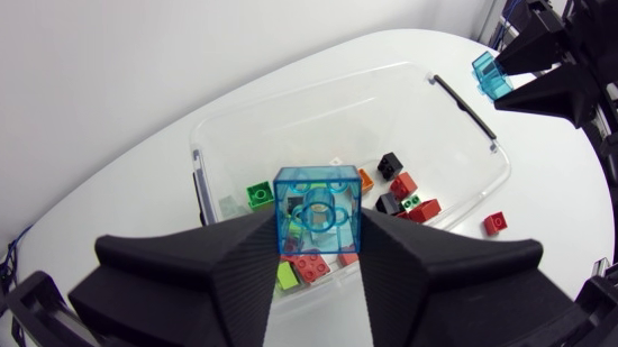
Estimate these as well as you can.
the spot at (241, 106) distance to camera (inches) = 9.3
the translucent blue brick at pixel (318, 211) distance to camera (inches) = 3.5
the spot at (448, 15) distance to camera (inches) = 33.8
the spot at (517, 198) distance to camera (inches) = 14.5
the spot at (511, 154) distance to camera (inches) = 16.5
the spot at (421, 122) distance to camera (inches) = 12.2
